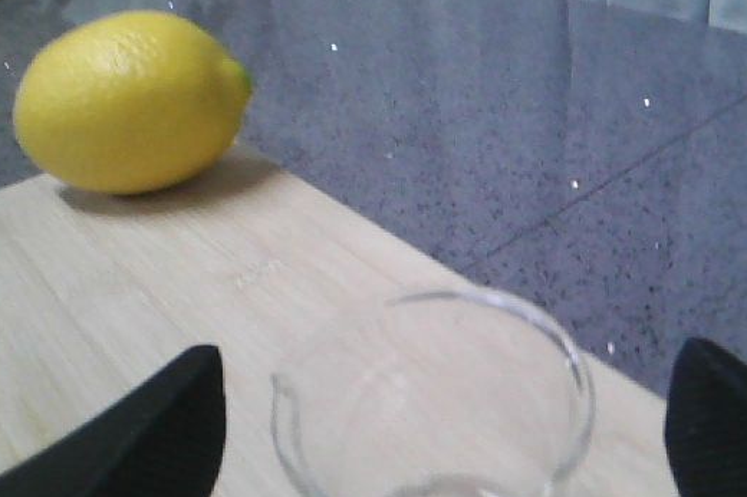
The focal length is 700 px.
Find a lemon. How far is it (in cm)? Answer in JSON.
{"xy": [130, 101], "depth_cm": 24.3}
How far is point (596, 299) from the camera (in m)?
0.240
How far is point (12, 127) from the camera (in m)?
0.384
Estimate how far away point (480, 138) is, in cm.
35.3
